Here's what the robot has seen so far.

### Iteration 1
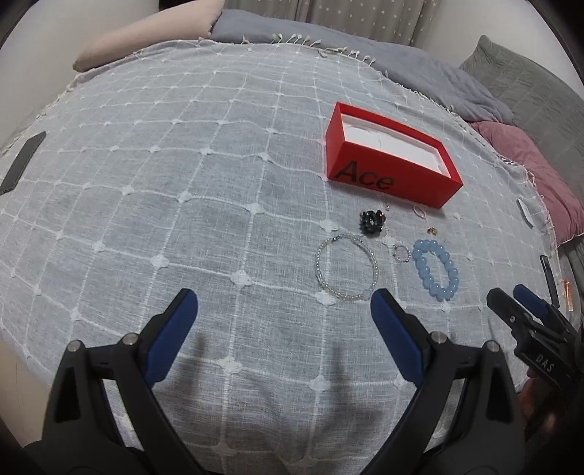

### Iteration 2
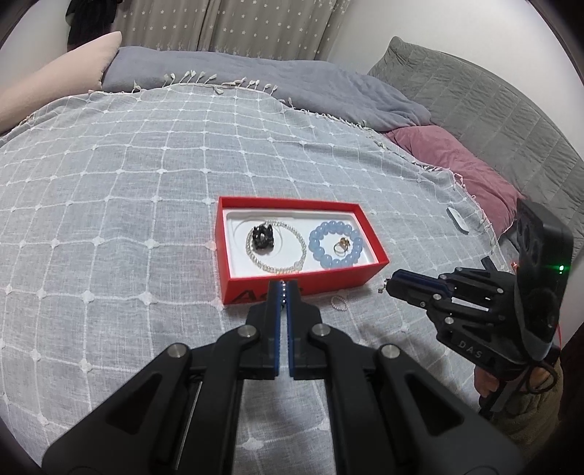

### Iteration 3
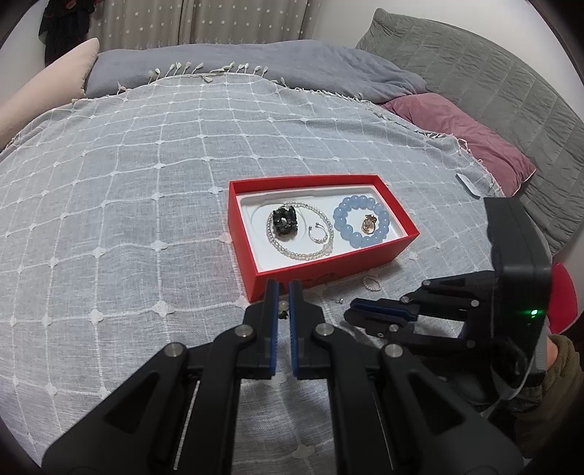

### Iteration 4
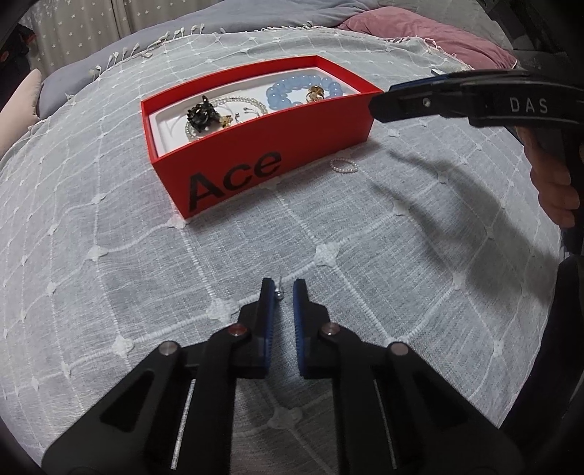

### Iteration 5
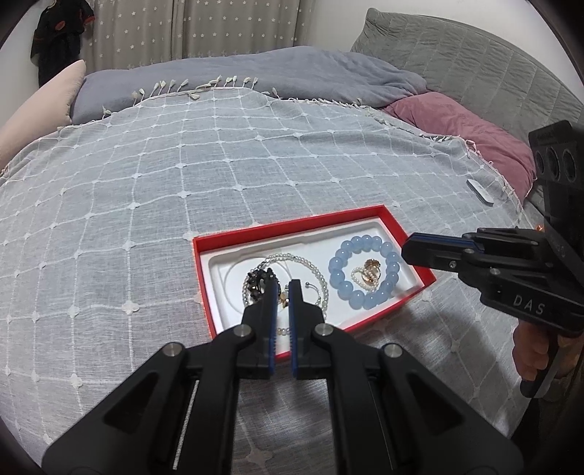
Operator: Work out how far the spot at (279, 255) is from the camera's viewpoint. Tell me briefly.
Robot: It's 175 mm away.
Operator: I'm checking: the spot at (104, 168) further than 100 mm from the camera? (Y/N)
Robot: Y.
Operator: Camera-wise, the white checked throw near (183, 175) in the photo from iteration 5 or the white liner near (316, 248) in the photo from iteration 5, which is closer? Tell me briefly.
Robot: That would be the white liner.
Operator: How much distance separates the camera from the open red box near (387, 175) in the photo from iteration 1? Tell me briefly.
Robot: Its depth is about 231 mm.
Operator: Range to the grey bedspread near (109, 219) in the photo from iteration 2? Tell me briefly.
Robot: It's about 216 mm away.
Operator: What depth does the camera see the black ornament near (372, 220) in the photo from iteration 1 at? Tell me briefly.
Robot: The black ornament near (372, 220) in the photo from iteration 1 sits about 216 mm away.
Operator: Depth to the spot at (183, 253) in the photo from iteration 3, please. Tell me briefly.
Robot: 200 mm from the camera.
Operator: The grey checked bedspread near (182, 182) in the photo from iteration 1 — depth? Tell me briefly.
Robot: Around 213 mm.
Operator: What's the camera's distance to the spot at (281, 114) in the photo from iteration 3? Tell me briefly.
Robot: Looks like 452 mm.
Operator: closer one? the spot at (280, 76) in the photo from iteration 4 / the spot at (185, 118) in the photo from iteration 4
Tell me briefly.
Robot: It's the spot at (185, 118) in the photo from iteration 4.
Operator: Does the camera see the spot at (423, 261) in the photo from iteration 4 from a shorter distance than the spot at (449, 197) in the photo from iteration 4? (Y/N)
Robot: Y.
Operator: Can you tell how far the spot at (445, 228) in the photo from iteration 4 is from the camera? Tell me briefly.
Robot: It's about 142 mm away.
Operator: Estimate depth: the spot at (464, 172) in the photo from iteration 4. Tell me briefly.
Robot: It's roughly 177 mm from the lens.
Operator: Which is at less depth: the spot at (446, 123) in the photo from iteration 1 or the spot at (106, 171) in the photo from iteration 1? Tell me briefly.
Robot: It's the spot at (106, 171) in the photo from iteration 1.
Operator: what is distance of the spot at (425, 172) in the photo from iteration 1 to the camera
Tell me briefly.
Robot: 215 mm, roughly.
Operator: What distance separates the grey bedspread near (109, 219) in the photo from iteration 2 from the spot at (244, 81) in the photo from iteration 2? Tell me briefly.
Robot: They're about 606 mm apart.
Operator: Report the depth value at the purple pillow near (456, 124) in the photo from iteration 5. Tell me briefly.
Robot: The purple pillow near (456, 124) in the photo from iteration 5 sits about 561 mm away.
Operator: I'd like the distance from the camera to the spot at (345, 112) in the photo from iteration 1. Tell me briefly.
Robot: I'd estimate 260 mm.
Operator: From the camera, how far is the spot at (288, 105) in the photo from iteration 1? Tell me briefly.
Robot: About 333 mm from the camera.
